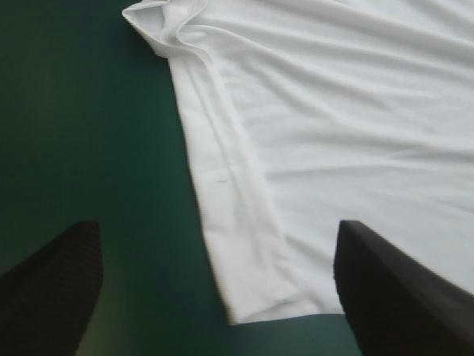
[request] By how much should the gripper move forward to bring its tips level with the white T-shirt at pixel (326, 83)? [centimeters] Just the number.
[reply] 27.2
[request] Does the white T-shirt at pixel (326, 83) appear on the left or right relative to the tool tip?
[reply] right
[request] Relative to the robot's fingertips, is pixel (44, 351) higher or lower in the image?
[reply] lower
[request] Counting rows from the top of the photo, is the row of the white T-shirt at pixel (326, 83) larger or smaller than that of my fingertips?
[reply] smaller
